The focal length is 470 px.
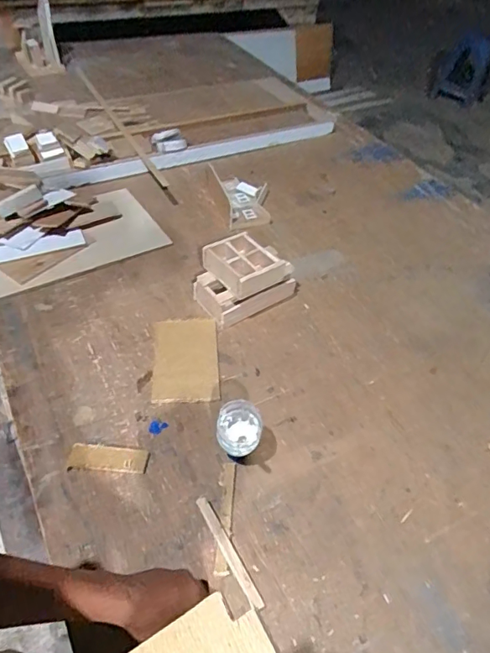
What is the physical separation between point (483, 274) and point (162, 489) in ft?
2.59

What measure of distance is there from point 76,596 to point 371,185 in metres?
1.10

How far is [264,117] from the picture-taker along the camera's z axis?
4.622 ft

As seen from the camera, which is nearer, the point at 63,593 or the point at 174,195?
the point at 63,593

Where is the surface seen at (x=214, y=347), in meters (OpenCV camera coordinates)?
(-0.056, 0.039, 0.851)

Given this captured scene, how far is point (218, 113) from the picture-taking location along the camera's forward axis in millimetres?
1404

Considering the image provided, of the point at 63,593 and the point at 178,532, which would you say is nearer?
the point at 63,593

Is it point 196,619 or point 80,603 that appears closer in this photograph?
point 196,619

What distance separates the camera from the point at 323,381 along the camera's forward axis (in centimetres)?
81.8

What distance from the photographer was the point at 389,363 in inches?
33.67

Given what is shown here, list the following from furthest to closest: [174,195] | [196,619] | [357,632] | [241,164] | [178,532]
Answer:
[241,164] → [174,195] → [178,532] → [357,632] → [196,619]

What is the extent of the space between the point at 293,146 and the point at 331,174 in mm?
173

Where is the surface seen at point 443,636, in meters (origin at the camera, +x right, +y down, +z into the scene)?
(0.244, 0.382, 0.575)

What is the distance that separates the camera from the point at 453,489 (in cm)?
70.3

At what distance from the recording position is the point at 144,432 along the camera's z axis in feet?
2.42

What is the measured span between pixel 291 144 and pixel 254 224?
400 mm

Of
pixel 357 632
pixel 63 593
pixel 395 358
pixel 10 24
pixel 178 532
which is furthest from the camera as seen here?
pixel 10 24

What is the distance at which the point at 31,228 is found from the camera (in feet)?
3.22

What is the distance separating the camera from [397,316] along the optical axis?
92.5 cm

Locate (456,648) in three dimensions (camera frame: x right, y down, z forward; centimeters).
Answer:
(25.6, 39.1, 56.7)

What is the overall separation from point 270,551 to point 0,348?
56.8 cm

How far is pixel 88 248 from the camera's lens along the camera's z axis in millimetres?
1002

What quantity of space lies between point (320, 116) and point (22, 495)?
145.5 cm
